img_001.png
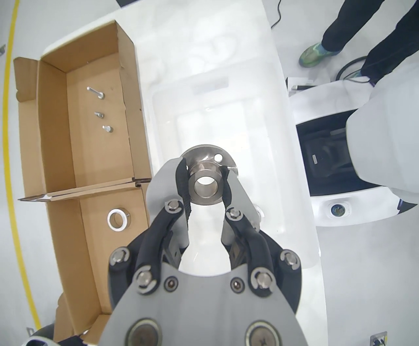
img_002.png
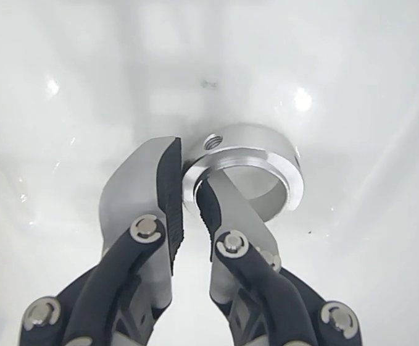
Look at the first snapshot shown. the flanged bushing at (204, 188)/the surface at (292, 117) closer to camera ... the flanged bushing at (204, 188)
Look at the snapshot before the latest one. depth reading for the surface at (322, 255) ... 87.6 cm
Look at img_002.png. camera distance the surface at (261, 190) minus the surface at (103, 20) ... 4.7 cm
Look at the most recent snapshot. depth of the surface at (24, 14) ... 8.2 cm
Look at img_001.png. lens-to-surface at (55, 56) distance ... 32.5 cm
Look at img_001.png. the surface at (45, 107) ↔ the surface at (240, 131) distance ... 43.8 cm
